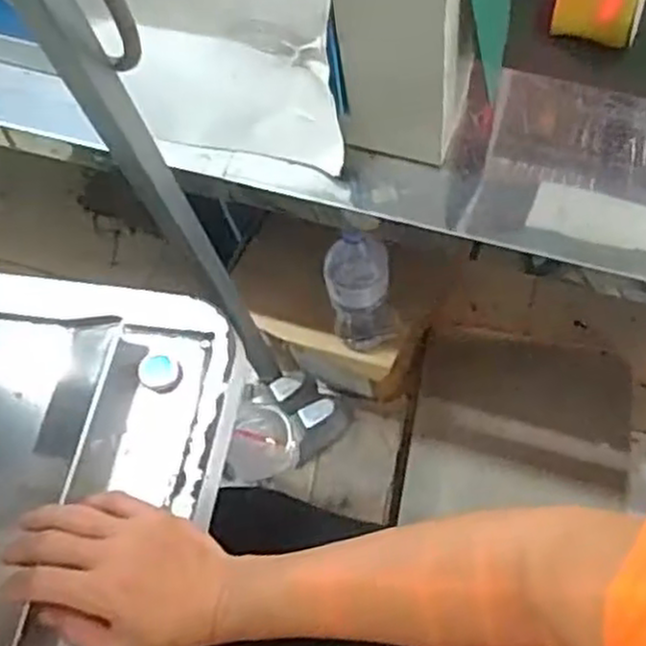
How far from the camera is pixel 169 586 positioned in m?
0.502

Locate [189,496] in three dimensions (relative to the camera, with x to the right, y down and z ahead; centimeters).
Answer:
(-9.1, 12.0, 55.7)

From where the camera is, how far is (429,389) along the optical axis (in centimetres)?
145.0

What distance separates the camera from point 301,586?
477mm

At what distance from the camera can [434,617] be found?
42.5 cm

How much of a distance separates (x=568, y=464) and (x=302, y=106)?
0.908 meters

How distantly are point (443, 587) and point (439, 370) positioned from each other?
1.052 meters

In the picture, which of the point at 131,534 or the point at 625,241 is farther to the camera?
the point at 625,241

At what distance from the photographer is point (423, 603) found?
0.430 m

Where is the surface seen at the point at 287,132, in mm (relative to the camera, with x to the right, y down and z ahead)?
(-36, -198, 766)

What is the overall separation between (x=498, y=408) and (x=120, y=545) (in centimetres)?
106.4

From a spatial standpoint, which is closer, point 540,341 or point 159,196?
point 159,196

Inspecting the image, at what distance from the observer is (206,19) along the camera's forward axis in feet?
2.245

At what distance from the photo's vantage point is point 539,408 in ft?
4.778

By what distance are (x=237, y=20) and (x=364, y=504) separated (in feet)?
2.949

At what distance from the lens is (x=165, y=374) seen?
596 millimetres

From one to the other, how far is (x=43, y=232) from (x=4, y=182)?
13.1cm

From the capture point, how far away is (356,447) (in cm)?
133.0

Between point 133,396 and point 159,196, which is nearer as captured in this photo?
point 133,396

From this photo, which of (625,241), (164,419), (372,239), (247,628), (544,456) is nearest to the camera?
(247,628)

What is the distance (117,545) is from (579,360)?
1134mm

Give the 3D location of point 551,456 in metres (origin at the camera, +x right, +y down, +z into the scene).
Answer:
(0.426, 0.248, 1.360)

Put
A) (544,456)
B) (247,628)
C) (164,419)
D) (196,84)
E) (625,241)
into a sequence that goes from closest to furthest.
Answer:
(247,628) → (164,419) → (196,84) → (544,456) → (625,241)
